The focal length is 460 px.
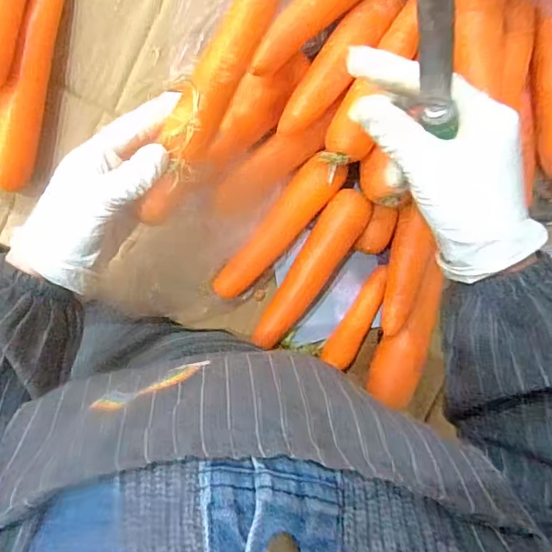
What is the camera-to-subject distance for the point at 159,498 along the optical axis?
6.72 inches

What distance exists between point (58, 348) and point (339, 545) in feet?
0.67

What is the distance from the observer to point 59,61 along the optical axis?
376 mm

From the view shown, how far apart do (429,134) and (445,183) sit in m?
0.03

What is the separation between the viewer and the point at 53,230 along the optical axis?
27.0 centimetres

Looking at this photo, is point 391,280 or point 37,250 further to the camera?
point 391,280

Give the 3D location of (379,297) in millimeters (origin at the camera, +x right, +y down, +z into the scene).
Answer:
(89, 18, 437)

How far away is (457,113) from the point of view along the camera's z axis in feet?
0.90

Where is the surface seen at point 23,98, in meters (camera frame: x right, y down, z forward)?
(-0.207, -0.146, 0.349)

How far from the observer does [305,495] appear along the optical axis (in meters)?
0.18

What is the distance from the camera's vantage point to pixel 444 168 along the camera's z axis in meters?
0.28

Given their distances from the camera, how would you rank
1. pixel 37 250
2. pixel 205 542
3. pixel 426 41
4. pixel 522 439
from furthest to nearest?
pixel 522 439 → pixel 37 250 → pixel 426 41 → pixel 205 542

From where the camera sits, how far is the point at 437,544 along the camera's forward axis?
0.19m

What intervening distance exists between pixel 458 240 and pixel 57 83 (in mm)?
342

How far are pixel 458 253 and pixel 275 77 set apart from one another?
20.1 cm

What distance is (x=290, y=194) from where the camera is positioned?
40.0cm

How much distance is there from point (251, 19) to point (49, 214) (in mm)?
165

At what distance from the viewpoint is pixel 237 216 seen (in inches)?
15.78

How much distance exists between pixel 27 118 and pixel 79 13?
105 mm

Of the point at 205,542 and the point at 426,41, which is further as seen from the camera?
the point at 426,41

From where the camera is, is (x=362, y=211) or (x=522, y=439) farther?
(x=362, y=211)

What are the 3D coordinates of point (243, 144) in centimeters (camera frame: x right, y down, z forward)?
(-3.0, -11.1, 38.4)

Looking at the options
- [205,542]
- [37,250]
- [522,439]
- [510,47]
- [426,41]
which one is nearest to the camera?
[205,542]
